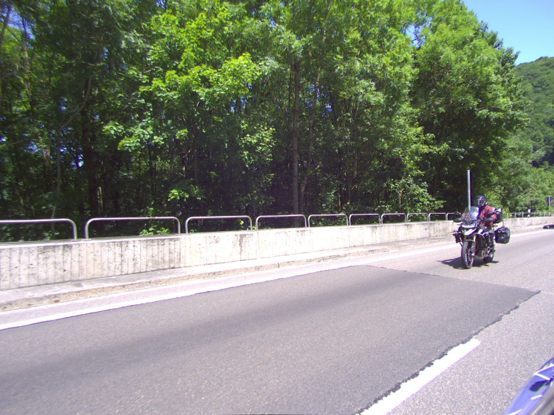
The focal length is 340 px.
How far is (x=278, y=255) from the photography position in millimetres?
9502

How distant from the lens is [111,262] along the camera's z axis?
6.57 m

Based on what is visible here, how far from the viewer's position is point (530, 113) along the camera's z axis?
27.4m

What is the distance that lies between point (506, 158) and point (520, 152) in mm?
2766

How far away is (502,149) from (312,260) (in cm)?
3235

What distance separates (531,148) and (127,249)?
45.1 meters

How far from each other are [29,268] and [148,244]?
2.04 metres

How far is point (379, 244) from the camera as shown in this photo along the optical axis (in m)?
12.3

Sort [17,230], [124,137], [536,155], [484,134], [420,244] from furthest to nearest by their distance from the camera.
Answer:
[536,155] > [484,134] > [420,244] > [17,230] > [124,137]

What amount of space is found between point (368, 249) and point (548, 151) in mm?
38554

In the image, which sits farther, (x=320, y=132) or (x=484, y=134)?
(x=484, y=134)

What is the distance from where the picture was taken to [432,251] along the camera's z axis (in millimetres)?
11696

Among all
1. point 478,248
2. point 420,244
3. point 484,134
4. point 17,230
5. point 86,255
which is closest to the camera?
point 86,255

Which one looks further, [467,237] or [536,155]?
[536,155]

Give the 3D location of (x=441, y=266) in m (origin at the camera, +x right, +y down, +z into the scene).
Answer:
(4.12, 1.42, 8.75)

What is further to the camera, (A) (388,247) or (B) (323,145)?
(B) (323,145)

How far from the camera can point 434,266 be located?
342 inches

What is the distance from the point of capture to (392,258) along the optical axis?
33.3 ft

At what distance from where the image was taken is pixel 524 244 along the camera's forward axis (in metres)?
14.0

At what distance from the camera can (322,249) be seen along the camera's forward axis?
35.4ft

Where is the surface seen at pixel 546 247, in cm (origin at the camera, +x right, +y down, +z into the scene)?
(994, 142, 1292)

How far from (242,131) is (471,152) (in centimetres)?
2549

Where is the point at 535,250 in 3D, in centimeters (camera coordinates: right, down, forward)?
(887, 141, 1205)
